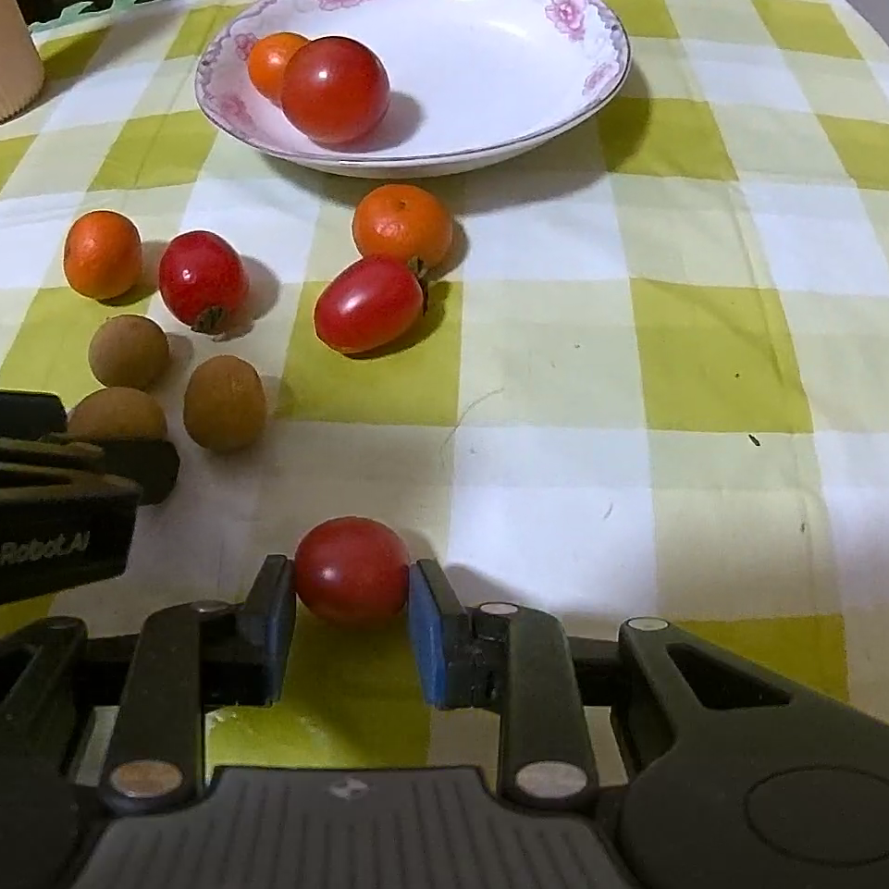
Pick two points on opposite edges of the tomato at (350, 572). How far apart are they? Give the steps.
Physical size ~ 2.4 cm
Edges: (345, 625), (357, 516)
Size in pixels = sqrt((357 - 345)**2 + (625 - 516)**2) = 110 px
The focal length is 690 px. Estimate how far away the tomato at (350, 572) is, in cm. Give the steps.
Depth = focal length * physical size / size in pixels = 690 * 2.4 / 110 = 15.1 cm
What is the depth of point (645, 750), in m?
0.071
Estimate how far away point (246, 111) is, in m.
0.271
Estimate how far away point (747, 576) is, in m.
0.161
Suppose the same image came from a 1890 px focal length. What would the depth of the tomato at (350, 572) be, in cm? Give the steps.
Depth = focal length * physical size / size in pixels = 1890 * 2.4 / 110 = 41.2 cm
